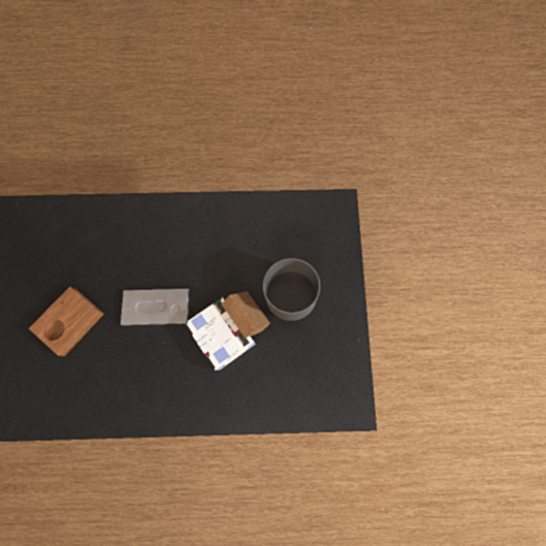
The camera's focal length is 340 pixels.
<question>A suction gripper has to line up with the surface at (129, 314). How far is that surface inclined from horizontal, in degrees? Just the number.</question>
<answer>0</answer>
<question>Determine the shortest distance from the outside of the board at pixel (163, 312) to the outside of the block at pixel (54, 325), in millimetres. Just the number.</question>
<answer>52</answer>
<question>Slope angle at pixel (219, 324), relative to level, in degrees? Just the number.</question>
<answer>0</answer>
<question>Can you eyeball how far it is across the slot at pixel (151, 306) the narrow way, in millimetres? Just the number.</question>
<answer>29</answer>
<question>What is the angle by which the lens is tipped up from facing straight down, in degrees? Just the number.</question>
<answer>17</answer>
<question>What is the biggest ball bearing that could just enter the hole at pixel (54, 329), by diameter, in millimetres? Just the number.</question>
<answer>52</answer>
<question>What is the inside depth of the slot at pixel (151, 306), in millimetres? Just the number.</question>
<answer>5</answer>
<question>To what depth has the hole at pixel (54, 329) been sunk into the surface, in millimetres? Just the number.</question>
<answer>19</answer>
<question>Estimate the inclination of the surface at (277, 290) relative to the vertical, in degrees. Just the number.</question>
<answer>90</answer>
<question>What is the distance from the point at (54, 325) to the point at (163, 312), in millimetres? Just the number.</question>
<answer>277</answer>
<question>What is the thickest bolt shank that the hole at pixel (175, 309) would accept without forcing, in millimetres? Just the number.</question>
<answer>26</answer>
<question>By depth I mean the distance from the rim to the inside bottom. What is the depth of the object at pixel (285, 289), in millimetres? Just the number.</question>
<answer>99</answer>
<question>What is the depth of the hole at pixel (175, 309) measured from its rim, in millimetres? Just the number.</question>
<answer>4</answer>
